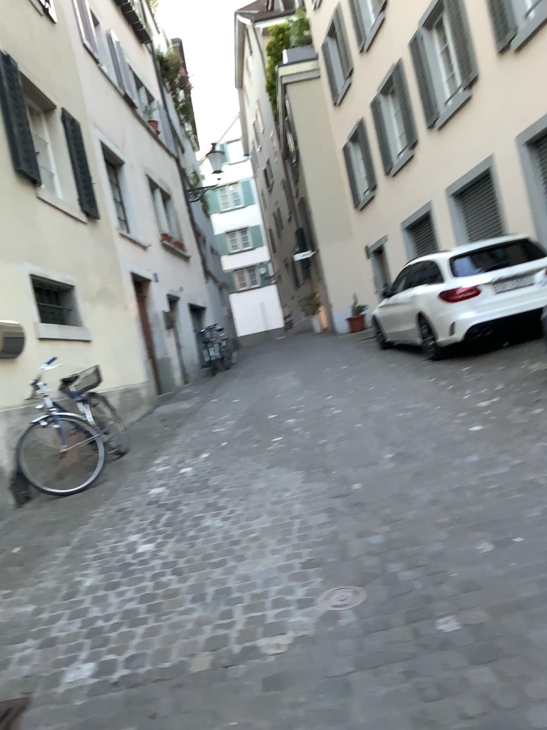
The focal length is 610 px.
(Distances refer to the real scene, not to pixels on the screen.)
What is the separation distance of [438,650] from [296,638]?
1.69 ft

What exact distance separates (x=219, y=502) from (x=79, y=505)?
122 cm

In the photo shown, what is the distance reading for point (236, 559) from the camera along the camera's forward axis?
3.00m

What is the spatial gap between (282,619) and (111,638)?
2.39 ft

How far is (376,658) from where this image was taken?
79.2 inches

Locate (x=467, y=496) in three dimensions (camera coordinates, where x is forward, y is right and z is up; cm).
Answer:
(316, 101, -72)

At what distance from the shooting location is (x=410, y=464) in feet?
12.7

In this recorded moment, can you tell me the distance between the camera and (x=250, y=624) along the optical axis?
2371 millimetres

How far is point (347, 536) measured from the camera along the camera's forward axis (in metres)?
3.01

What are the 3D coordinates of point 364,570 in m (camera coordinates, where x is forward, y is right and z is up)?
(2.61, 0.40, -0.91)

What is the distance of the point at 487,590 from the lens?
226cm

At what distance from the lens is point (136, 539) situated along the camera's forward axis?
3.55 metres

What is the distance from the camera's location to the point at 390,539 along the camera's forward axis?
287 centimetres

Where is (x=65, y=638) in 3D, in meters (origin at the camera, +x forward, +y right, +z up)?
(2.59, -0.88, -1.20)

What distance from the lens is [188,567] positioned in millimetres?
3012
